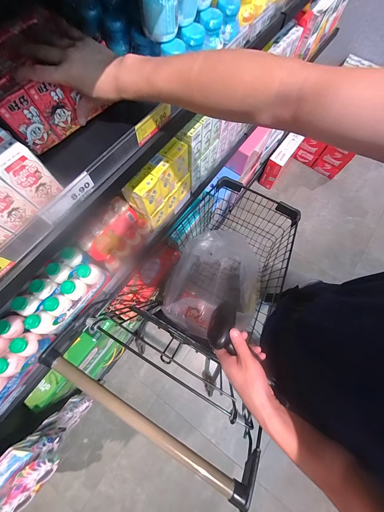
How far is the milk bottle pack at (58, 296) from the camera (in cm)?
56.0
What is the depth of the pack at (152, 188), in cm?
61.7
